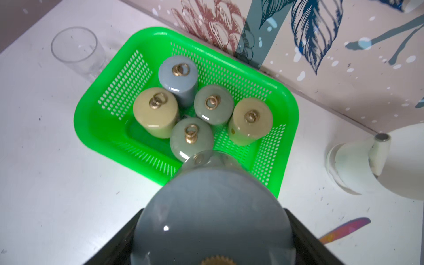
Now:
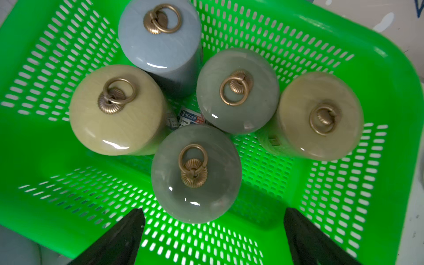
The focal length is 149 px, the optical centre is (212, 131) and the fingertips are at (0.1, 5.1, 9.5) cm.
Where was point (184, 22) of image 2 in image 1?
[190, 71]
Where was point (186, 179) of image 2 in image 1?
[187, 139]
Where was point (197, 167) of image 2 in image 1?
[192, 134]
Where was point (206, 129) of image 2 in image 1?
[198, 119]
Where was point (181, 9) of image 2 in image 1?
[189, 66]
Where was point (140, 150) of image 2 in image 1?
[164, 128]
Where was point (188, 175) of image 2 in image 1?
[189, 137]
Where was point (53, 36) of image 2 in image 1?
[124, 71]
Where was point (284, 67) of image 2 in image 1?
[240, 94]
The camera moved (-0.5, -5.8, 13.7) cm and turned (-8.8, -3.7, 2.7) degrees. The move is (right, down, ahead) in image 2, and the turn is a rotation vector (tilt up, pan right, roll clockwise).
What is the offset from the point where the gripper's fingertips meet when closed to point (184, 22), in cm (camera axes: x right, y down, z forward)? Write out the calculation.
In image 1: (190, 71)
Lens distortion: small, but non-square pixels can throw off triangulation
Depth by eye ≈ 12.7 cm
Right of the camera ≈ -2.4 cm
Down from the camera ≈ -8.6 cm
From the fingertips = (right, down, depth) − fingertips = (-2.4, -8.6, 12.7) − (0.1, 5.1, 9.5) = (-2.5, -13.7, 3.2) cm
Between the fingers? no
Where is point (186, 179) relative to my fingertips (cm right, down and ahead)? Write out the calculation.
In image 1: (187, 139)
Lens distortion: small
With the camera's turn undone = (187, 139) rotated by (8.8, 3.7, -2.7) degrees = (197, 117)
Disparity in y = 117 − 179 = -62 px
Pixels from centre = 117 − 131 = -14 px
Depth = (focal length × move down − pixels from centre × move ahead) ÷ disparity = (149 × (-5.8) − (-14) × 13.7) ÷ (-62) = (-864.2 − (-191.8)) ÷ (-62) = -672.4 ÷ (-62) = 10.8 cm
Right of the camera ≈ -1.9 cm
Down from the camera ≈ 3.3 cm
From the fingertips = (right, down, depth) − fingertips = (-1.9, 3.3, 10.8) − (0.1, 5.1, 9.5) = (-2.0, -1.8, 1.3) cm
Between the fingers? no
